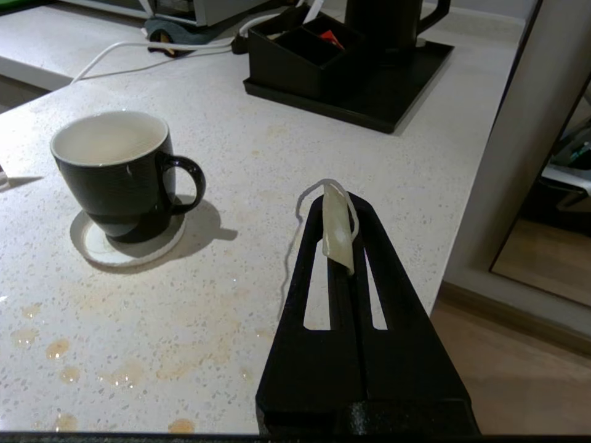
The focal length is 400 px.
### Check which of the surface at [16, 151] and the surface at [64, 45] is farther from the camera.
surface at [64, 45]

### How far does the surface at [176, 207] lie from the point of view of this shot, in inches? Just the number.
14.4

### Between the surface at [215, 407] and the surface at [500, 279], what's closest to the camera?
surface at [215, 407]

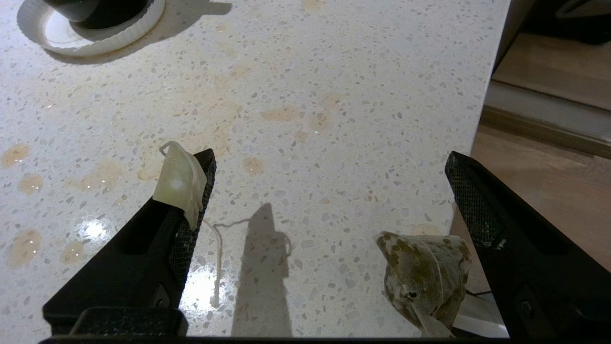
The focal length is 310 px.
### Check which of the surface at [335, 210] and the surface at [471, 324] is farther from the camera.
surface at [471, 324]

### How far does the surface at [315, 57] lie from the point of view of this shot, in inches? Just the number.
7.9

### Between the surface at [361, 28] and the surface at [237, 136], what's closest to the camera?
surface at [237, 136]

